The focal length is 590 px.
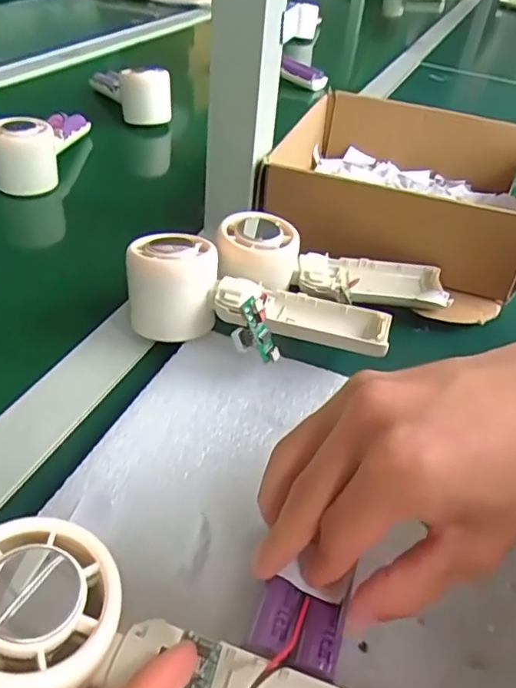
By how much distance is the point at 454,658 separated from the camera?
243mm

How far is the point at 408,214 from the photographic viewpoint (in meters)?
0.422

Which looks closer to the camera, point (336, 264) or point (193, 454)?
point (193, 454)

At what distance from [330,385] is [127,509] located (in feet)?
0.447

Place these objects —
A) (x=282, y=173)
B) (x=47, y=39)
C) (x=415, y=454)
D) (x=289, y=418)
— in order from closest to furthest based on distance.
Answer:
1. (x=415, y=454)
2. (x=289, y=418)
3. (x=282, y=173)
4. (x=47, y=39)

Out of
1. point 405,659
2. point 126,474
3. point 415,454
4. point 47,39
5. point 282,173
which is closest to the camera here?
point 415,454

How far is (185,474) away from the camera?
0.966 ft

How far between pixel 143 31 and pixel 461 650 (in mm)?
1008

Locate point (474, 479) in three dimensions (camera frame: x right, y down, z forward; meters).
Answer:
(0.070, 0.043, 0.193)

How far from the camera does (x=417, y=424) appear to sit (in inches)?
7.66

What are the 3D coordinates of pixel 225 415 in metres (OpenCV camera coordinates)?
(-0.018, 0.039, 0.327)

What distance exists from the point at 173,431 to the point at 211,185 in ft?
0.747

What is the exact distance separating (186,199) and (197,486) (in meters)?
0.508

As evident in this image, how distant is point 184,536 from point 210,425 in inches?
2.66

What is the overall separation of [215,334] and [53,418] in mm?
111

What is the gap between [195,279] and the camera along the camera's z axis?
1.158 ft

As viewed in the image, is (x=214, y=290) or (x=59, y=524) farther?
(x=214, y=290)

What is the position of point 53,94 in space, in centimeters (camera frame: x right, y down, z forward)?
(-34.3, -41.7, 95.6)

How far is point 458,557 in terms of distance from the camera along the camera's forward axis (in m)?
0.205

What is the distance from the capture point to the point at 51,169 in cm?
52.8

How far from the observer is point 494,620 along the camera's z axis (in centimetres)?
25.5

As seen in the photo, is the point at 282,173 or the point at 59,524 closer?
the point at 59,524

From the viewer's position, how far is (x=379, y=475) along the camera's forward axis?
189mm
